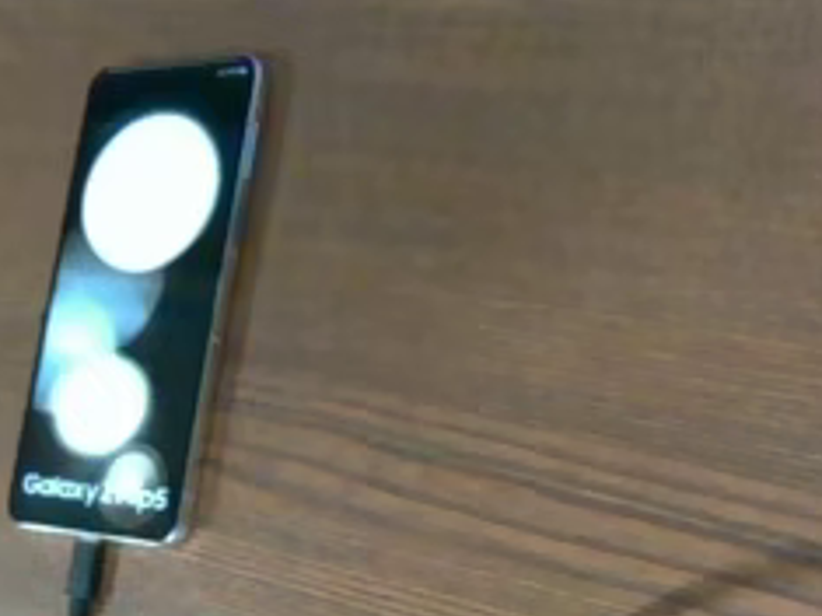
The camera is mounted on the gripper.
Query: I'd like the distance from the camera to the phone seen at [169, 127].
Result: The camera is 390 millimetres from the phone seen at [169, 127].
